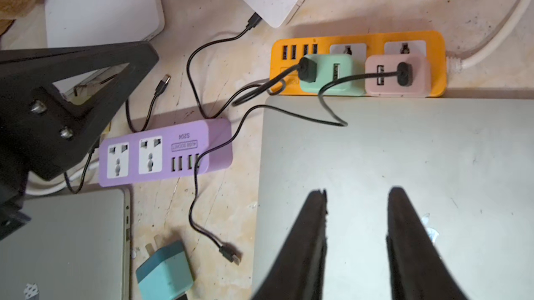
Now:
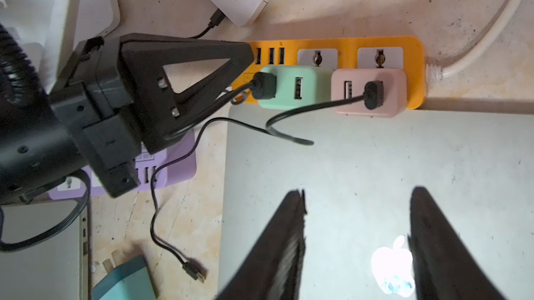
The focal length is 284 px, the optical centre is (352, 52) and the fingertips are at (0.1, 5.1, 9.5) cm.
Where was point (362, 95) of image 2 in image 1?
[395, 71]
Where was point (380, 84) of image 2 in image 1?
[410, 66]
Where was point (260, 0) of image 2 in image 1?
[294, 4]
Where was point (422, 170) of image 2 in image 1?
[444, 152]
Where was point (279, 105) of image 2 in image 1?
[317, 88]
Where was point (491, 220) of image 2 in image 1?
[510, 197]
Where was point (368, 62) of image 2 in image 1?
[394, 54]
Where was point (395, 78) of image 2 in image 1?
[422, 62]
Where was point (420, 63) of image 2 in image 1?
[442, 55]
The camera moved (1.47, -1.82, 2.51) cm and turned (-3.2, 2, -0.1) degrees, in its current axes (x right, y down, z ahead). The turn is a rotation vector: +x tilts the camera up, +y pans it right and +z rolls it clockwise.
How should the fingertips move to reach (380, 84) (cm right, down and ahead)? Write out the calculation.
Match in image 1: (410, 66)
Lens distortion: small
With the camera's turn undone = (410, 66) rotated by (3.2, -2, 0.1) degrees = (400, 50)
Disparity in y = 50 − 84 = -34 px
Pixels from centre = 50 − 52 = -2 px
Depth = (focal length × move down − pixels from centre × move ahead) ÷ disparity = (284 × (-1.82) − (-2) × 2.51) ÷ (-34) = (-516.88 − (-5.02)) ÷ (-34) = -511.86 ÷ (-34) = 15.1 cm
Right of the camera = (x − centre x) × depth ÷ focal length = (380 − 352) × 15.1 ÷ 284 = 1.5 cm
Down from the camera = (y − centre y) × depth ÷ focal length = (84 − 52) × 15.1 ÷ 284 = 1.7 cm
Offset = (right, down, depth) − fingertips = (1.5, 1.7, 15.1) − (0.1, 5.1, 9.5) = (1.4, -3.4, 5.6) cm
Between the fingers? no
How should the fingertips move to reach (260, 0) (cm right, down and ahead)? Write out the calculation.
Match in image 1: (294, 4)
Lens distortion: small
With the camera's turn undone = (294, 4) rotated by (3.2, -2, 0.1) degrees = (283, -13)
Disparity in x = 283 − 260 = 23 px
Pixels from centre = 283 − 352 = -69 px
Depth = (focal length × move right − pixels from centre × move ahead) ÷ disparity = (284 × 1.47 − (-69) × 2.51) ÷ 23 = (417.48 − (-173.19)) ÷ 23 = 590.67 ÷ 23 = 25.7 cm
Right of the camera ≈ -8.3 cm
Down from the camera ≈ -4.4 cm
Offset = (right, down, depth) − fingertips = (-8.3, -4.4, 25.7) − (0.1, 5.1, 9.5) = (-8.4, -9.5, 16.2) cm
Between the fingers? no
